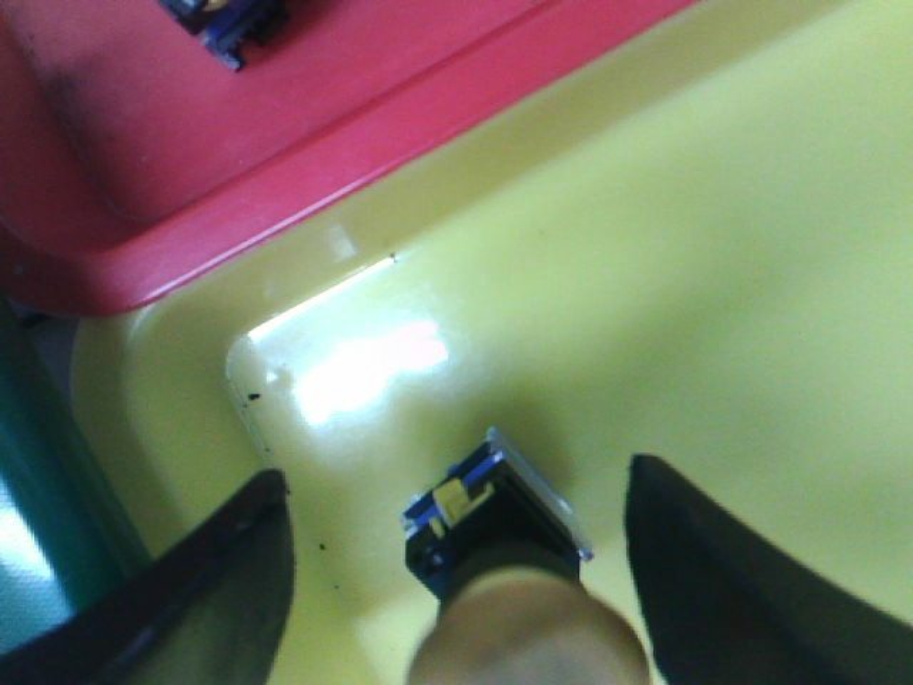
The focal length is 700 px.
Where do I need to move, side to side and up and down, to be pointing at the yellow tray at (658, 260)? Roughly is fine. Don't use digits.
=> right five centimetres and up two centimetres
left shift needed to align gripper with the red tray at (153, 163)?
=> yes
How much up-down offset separates the red tray at (153, 163) from the TCP's approach line in the tool frame? Roughly is fine. Don't use digits.
=> up five centimetres
